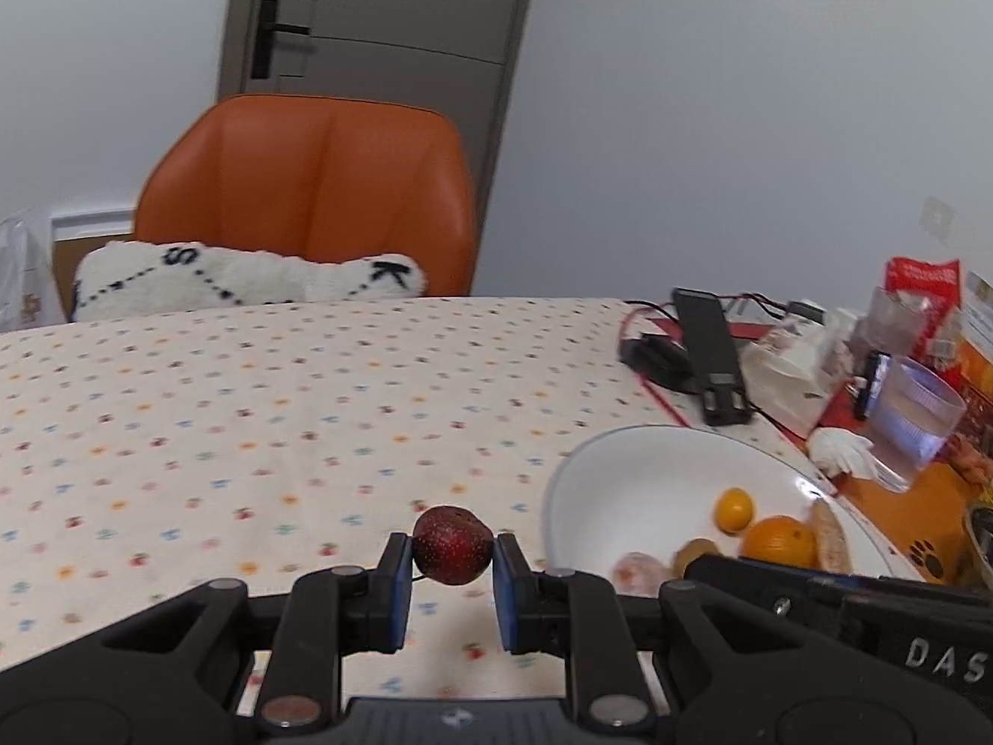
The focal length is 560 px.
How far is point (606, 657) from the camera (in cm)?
7.2
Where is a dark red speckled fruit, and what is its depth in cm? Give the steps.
Pixel: (451, 541)
Edge pixels: (452, 506), (452, 584)
Apparent span = 584 - 506 = 78 px
Actual span: about 2.2 cm
Depth = focal length * actual span / apparent span = 560 * 2.2 / 78 = 15.8 cm
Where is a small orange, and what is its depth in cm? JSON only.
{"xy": [776, 538], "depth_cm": 24.3}
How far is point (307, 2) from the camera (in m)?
1.173
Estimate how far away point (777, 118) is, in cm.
79.3
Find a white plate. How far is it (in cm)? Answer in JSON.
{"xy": [642, 487], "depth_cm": 29.1}
